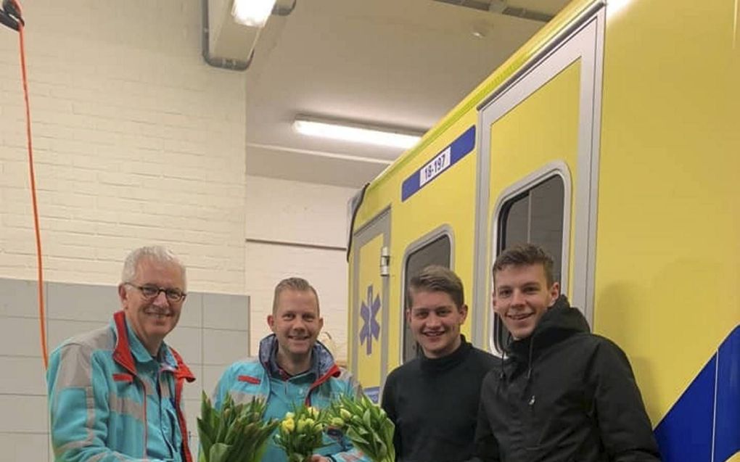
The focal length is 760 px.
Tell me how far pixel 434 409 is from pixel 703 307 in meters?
0.99

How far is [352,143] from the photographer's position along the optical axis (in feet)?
29.7

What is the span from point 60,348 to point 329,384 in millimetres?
861

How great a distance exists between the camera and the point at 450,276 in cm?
239

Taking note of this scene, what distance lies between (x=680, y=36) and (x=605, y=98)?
0.31m

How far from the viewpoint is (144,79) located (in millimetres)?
5879

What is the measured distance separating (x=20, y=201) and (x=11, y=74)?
94cm

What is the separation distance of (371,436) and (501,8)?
4.64 metres

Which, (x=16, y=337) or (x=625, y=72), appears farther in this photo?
(x=16, y=337)

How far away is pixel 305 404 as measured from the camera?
8.07 ft

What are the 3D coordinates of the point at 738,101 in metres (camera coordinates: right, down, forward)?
(0.75, -0.26, 1.53)

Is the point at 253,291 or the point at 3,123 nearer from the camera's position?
the point at 3,123

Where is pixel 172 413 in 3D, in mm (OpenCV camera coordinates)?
(-605, 557, 2311)

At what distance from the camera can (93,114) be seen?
5.68m

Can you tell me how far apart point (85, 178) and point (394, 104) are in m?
3.40

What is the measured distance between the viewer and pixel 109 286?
18.3 ft

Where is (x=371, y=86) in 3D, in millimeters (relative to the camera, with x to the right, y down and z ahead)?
(11, -1422, 7441)

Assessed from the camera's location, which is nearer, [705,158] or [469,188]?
[705,158]

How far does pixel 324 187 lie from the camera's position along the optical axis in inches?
422

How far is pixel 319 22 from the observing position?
20.5 ft

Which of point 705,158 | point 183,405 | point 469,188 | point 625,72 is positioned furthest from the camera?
point 469,188

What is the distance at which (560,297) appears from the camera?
6.40 feet

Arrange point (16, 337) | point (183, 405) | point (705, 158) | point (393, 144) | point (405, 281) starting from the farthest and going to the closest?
point (393, 144) > point (16, 337) > point (405, 281) > point (183, 405) > point (705, 158)
